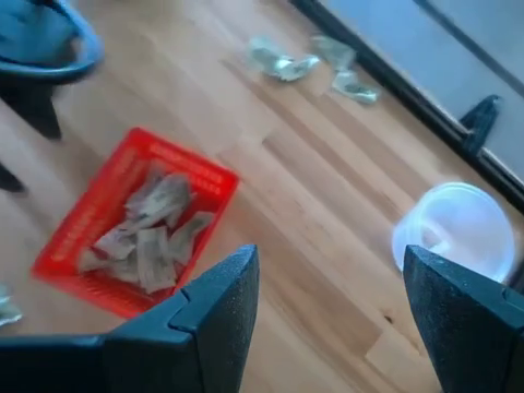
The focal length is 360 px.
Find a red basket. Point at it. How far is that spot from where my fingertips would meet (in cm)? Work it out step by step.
Where the fingertips would meet: pixel (338, 258), depth ~ 10.9 cm
Red basket: pixel (96, 213), depth ~ 32.7 cm
Forward = object depth - fingertip depth = 32.7 - 10.9 = 21.8 cm
Right of the fingertips ~ -20.2 cm
Down from the fingertips ~ -0.4 cm
Total distance = sqrt(forward**2 + right**2 + down**2) = sqrt(21.8**2 + (-20.2)**2 + (-0.4)**2) = 29.7 cm
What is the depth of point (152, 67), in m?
0.42
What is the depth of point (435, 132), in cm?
47.6
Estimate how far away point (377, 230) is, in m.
0.42
